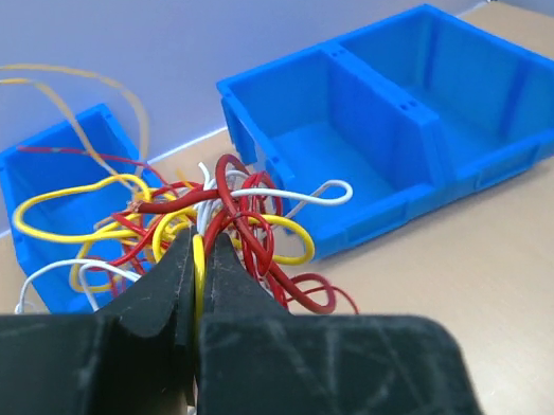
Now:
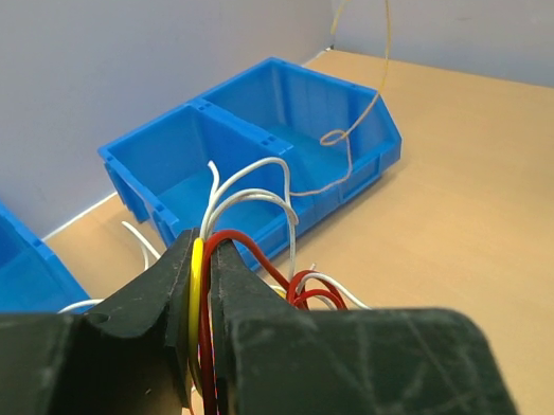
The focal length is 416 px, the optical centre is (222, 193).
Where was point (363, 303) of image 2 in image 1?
[479, 307]
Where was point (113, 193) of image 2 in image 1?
[223, 127]
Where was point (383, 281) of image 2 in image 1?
[509, 289]
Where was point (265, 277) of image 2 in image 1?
on the gripper
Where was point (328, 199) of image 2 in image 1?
[463, 183]
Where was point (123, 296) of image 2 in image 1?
on the gripper
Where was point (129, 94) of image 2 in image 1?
[258, 27]
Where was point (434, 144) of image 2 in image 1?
out of view
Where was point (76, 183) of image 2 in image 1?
[188, 113]
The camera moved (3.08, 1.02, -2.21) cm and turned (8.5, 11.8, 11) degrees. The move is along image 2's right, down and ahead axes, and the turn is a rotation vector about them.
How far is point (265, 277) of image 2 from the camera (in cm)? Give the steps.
Match in image 1: it moves with the camera, so can't triangulate
Depth ≈ 9.8 cm
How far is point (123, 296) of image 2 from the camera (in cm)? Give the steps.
Match in image 1: it moves with the camera, so can't triangulate
Depth ≈ 8.8 cm
